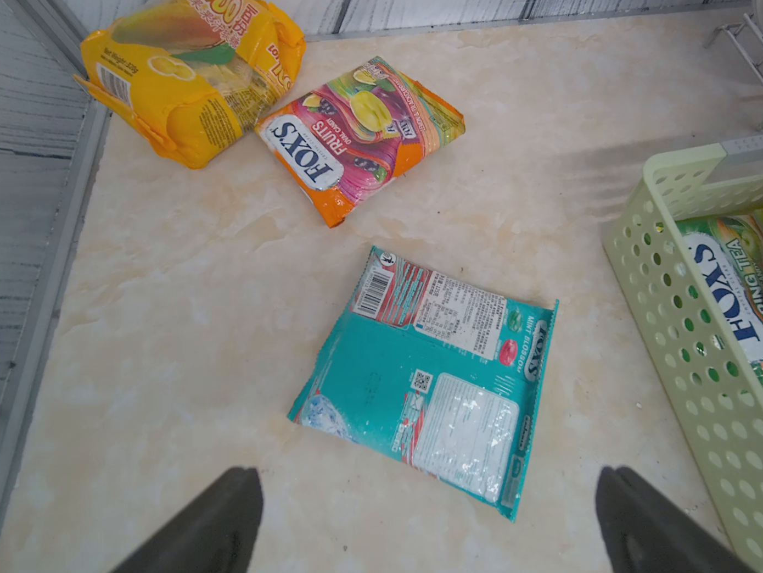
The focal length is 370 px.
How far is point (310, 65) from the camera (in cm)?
39.7
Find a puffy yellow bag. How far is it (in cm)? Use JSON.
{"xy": [191, 66], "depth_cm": 31.7}
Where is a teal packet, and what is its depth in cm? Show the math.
Location: (425, 382)
Edges: (337, 321), (537, 412)
Size in the image = √((537 − 337)² + (412 − 321)²) = 220 px
Actual size ≈ 15.0 cm
Depth = focal length × actual size ÷ size in the image = 370 × 15.0 ÷ 220 = 25.2 cm
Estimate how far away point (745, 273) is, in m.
0.27
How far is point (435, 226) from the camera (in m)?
0.32
